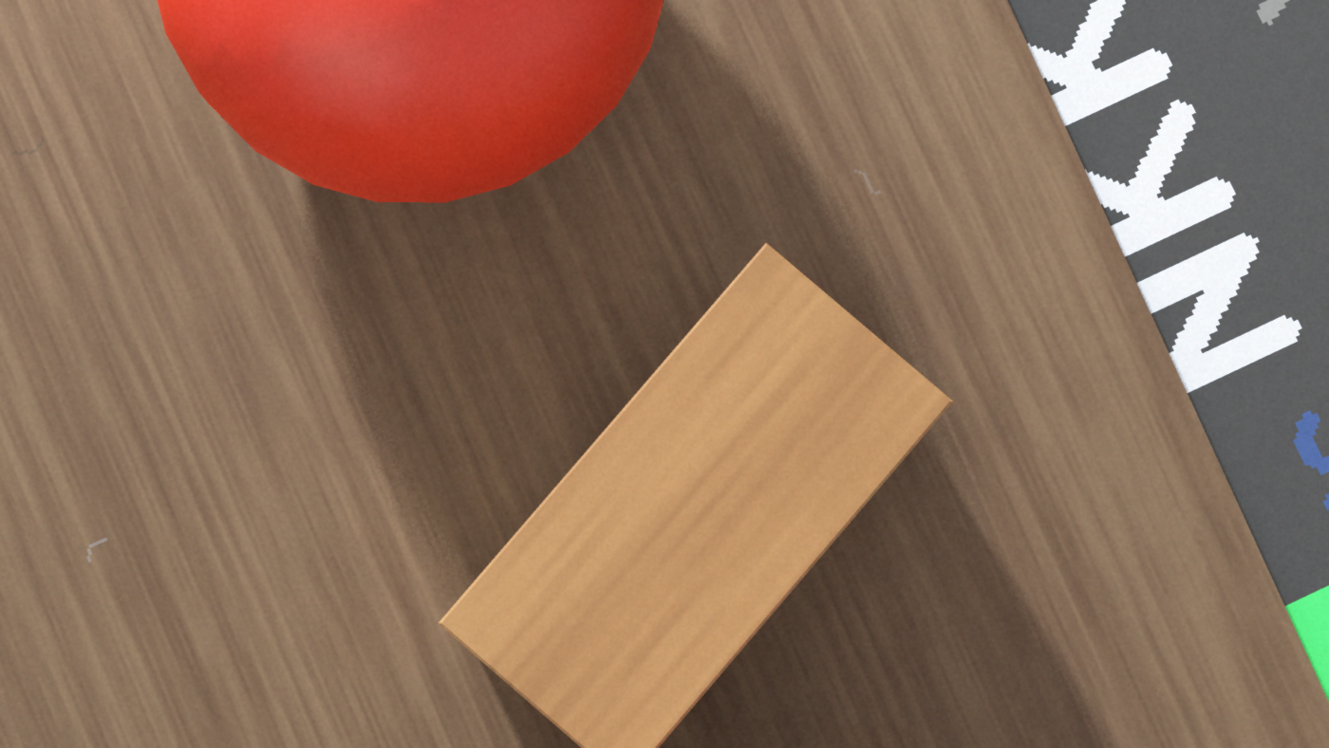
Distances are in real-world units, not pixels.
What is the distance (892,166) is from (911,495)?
46 mm

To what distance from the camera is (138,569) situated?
395 millimetres

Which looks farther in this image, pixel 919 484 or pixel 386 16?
pixel 919 484

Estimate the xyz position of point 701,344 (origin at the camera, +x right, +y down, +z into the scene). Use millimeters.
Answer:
(4, -4, 353)

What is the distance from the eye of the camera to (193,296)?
39.9 cm

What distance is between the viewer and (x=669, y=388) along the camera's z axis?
35.3cm

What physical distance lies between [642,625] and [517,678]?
1.6 cm

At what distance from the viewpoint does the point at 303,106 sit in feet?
1.152

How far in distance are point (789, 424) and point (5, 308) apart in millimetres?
117

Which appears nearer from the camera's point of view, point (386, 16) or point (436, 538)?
point (386, 16)

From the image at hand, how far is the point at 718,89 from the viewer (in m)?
0.402

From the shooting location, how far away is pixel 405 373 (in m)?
0.398

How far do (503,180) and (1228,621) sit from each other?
116mm

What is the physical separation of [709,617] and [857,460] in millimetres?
26

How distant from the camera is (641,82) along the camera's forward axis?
0.402 m

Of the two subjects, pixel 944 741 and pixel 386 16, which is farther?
pixel 944 741

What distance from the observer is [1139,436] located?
397mm

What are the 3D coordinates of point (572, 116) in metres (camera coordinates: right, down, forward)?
(-0.011, -0.032, 0.362)

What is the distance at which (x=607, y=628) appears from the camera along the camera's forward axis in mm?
350

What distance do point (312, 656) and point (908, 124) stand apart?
11.0 centimetres

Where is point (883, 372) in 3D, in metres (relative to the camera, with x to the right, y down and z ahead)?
(0.027, 0.000, 0.353)
